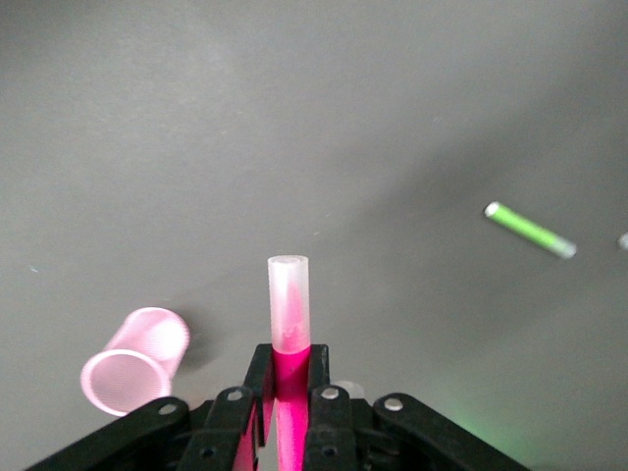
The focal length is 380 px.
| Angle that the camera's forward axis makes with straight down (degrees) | 19 |
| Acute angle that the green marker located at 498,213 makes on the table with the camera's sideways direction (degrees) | 27 |
